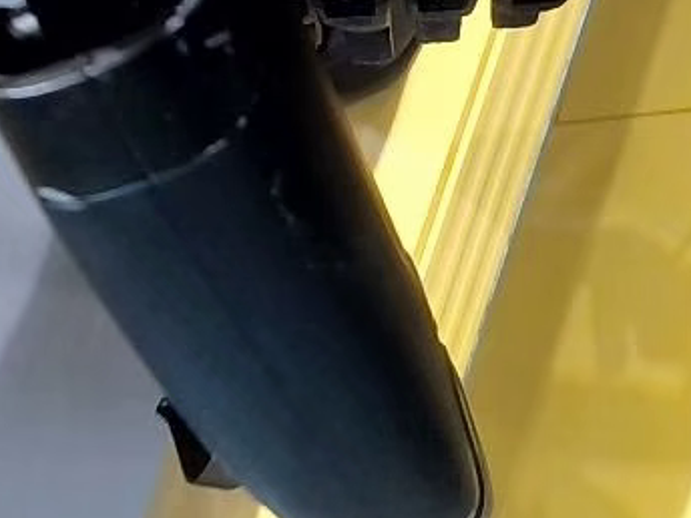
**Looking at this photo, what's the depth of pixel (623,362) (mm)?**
Estimated at 611 millimeters.

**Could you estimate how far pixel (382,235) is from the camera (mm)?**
The camera is 72 millimeters from pixel (382,235).

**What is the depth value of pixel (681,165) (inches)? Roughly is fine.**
24 inches or so.

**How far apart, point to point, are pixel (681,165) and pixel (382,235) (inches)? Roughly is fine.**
Roughly 26 inches.

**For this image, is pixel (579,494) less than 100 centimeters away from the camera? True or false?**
True.

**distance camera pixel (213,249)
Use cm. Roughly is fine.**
The camera is 6 centimeters from pixel (213,249).

